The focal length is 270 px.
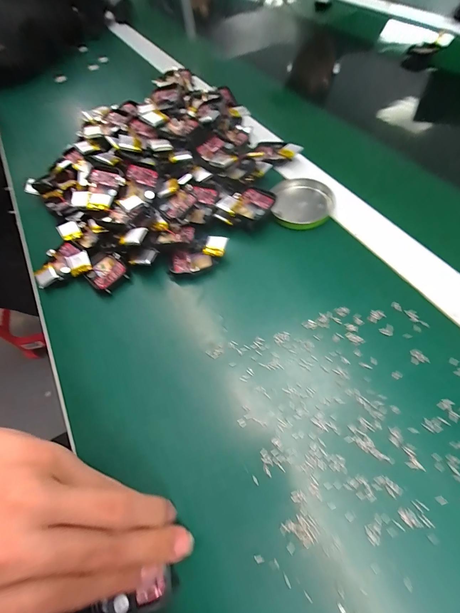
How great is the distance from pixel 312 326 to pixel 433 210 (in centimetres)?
84.5

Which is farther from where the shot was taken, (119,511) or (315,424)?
(315,424)

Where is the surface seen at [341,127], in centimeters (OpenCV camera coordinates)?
(58.7, -94.0, 140.6)

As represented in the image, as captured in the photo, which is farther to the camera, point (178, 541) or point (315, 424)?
point (315, 424)

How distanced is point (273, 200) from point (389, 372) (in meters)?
0.187

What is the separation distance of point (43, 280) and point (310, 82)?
4.762 ft

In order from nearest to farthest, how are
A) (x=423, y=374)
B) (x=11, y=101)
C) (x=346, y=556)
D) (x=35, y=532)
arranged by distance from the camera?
(x=35, y=532) < (x=346, y=556) < (x=423, y=374) < (x=11, y=101)

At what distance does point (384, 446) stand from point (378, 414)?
1.9cm

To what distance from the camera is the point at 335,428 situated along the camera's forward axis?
0.601ft

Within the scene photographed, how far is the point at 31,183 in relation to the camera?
1.037 feet

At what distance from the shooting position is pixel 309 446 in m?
0.180

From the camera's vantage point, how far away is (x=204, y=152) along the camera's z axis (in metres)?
0.283

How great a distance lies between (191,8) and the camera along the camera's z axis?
3.753 feet

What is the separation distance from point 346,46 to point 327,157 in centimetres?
54.1

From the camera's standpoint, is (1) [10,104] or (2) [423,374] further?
(1) [10,104]

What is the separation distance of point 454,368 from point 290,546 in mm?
163

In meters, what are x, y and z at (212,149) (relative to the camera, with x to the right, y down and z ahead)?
(-0.019, -0.170, 0.288)

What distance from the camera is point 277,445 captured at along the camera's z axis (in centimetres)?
18.2

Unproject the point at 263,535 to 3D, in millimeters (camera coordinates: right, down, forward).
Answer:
(20, 138, 161)

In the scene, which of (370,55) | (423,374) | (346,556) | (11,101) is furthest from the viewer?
(370,55)

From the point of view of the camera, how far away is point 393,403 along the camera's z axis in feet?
0.612

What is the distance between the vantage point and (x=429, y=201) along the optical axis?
2.583ft

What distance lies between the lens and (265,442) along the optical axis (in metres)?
0.184
